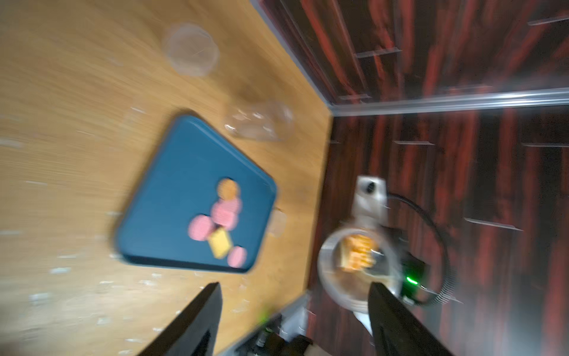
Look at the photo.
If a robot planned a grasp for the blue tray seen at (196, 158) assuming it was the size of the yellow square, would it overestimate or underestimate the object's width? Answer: underestimate
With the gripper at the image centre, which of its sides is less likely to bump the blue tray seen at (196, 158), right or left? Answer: right
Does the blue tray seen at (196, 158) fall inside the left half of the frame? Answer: yes
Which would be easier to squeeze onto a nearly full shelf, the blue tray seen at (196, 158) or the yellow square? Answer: the yellow square
